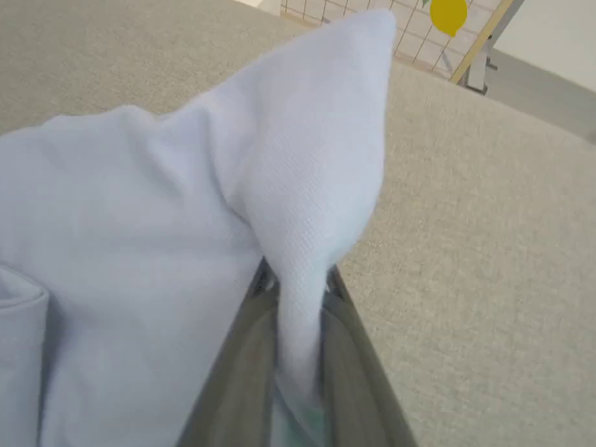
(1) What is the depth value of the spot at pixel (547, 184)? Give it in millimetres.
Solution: 269 mm.
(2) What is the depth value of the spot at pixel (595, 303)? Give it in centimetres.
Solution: 22.4 cm.
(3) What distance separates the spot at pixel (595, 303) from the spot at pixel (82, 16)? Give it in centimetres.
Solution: 46.9 cm.
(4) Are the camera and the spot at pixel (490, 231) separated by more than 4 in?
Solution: Yes.
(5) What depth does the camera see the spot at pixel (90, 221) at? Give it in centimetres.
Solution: 15.0 cm.
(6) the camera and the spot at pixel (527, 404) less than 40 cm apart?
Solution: Yes.
